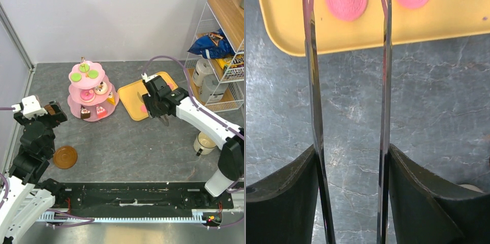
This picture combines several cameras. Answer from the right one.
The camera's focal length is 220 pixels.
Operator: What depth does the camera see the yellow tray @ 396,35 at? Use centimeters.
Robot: 25.2 centimeters
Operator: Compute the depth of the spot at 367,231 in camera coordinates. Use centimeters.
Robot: 33.7 centimeters
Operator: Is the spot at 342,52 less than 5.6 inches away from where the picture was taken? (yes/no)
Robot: no
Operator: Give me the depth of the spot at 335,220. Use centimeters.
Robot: 32.1 centimeters
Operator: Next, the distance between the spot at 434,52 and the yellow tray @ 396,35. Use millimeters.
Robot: 53 millimeters
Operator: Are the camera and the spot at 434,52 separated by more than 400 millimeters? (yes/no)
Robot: no
